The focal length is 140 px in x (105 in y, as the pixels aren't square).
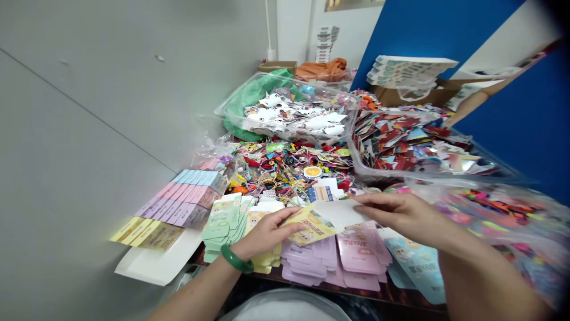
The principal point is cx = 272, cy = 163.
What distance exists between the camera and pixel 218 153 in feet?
1.719

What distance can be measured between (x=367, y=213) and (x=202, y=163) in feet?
1.704

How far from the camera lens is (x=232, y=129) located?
2.066 ft

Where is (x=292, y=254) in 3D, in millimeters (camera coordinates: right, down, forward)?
(41, 247, 287)

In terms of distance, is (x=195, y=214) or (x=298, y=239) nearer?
(x=298, y=239)

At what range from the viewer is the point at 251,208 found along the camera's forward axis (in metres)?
0.370

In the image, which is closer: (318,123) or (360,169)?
(360,169)

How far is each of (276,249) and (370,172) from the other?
1.105 feet

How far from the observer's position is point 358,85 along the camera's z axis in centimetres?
99.1

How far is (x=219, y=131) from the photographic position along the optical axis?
631mm

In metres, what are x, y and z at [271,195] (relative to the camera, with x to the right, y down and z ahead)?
(-0.002, 0.120, 0.409)

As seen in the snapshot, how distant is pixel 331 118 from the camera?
0.504 m

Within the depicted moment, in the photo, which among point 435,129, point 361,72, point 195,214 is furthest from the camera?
point 361,72

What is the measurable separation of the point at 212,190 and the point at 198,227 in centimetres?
13.1

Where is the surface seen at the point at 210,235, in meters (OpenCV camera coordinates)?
(-0.145, 0.221, 0.326)

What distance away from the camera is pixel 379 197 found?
19.1 cm

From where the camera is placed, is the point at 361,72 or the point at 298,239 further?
the point at 361,72

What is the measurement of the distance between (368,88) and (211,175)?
1281mm

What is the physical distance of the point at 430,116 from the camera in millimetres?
566

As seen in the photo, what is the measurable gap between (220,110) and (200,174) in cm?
28.7

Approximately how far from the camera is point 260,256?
11.80 inches

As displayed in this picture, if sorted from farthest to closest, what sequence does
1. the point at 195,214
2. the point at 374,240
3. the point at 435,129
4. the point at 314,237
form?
the point at 435,129 → the point at 195,214 → the point at 374,240 → the point at 314,237

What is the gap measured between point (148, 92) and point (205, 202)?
136.3 cm
